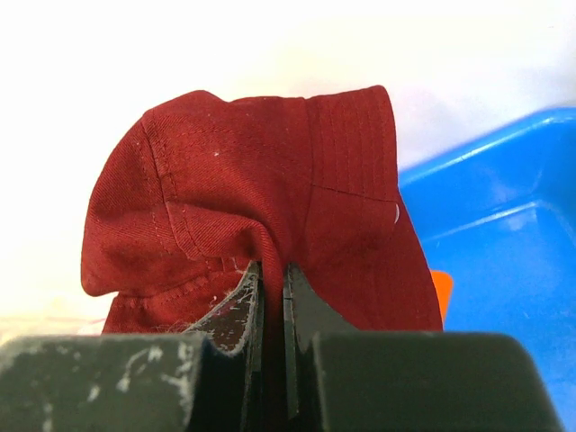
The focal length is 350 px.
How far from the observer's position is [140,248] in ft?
0.446

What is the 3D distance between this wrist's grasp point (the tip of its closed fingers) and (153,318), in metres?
0.058

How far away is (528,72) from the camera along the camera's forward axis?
0.276 metres

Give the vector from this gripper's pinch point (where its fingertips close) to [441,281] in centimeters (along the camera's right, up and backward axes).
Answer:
(17.6, -4.9, -24.4)

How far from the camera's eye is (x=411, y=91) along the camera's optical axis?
0.898 feet

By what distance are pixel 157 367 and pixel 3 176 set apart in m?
0.334

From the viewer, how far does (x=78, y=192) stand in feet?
1.028

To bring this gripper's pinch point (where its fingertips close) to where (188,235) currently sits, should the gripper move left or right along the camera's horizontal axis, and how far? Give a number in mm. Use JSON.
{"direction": "left", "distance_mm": 34}

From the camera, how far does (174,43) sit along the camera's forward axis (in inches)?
8.23

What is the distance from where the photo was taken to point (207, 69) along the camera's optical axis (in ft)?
0.749

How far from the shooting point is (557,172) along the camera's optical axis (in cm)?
33.3

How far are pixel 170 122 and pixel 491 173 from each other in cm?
32.3

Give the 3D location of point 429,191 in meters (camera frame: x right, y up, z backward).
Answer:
(0.145, 0.028, -0.359)

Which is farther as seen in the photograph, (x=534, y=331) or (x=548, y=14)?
(x=534, y=331)

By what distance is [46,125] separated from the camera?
24.5cm

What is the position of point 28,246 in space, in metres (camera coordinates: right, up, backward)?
(-0.281, -0.029, -0.378)

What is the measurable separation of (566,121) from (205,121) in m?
0.312

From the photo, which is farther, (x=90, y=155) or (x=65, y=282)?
(x=65, y=282)

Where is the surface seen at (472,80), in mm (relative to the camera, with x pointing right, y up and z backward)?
(144, 109, -274)

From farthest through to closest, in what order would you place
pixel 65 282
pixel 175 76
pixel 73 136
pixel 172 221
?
1. pixel 65 282
2. pixel 73 136
3. pixel 175 76
4. pixel 172 221

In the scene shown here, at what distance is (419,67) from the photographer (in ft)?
0.836

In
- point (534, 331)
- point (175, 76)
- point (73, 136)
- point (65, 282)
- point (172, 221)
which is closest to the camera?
point (172, 221)

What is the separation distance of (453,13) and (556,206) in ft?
0.858

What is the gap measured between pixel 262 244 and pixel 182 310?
0.165 ft

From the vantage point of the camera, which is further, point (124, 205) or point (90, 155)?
point (90, 155)

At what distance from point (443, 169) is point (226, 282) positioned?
0.272 meters

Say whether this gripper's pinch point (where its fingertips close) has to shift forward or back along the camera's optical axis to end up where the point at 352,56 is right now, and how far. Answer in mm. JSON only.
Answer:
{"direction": "forward", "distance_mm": 88}
